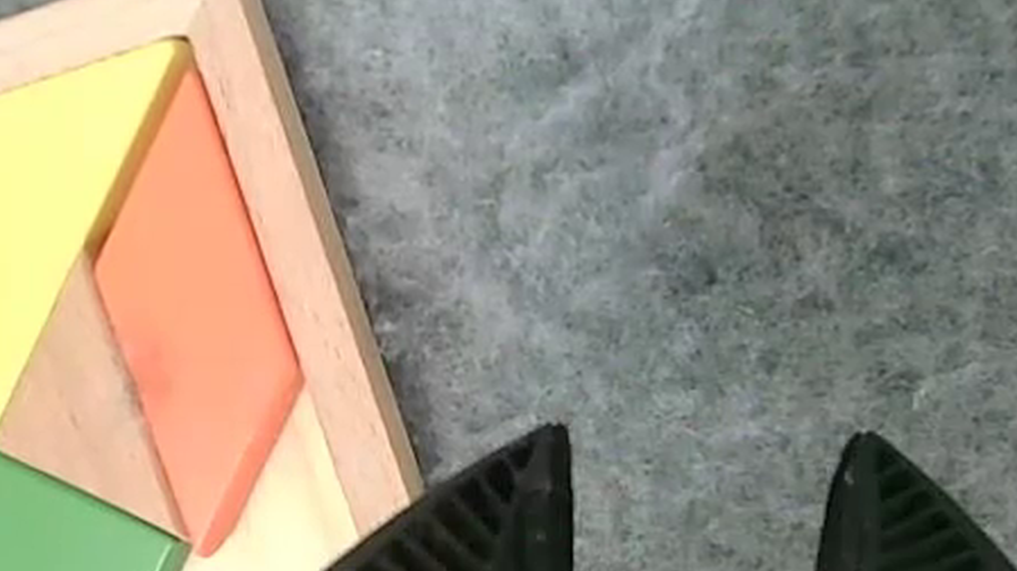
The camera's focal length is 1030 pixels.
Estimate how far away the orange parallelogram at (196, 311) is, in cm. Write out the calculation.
True size ≈ 2.8 cm
Endpoints: (115, 340), (273, 284)
Size in the image = √((273 - 115)² + (340 - 284)²) = 168 px
Distance from the camera = focal length × true size / size in the image = 1030 × 2.8 / 168 = 17.2 cm
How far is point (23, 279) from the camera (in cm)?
16.6
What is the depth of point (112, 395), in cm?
16.9
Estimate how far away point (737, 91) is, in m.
0.17
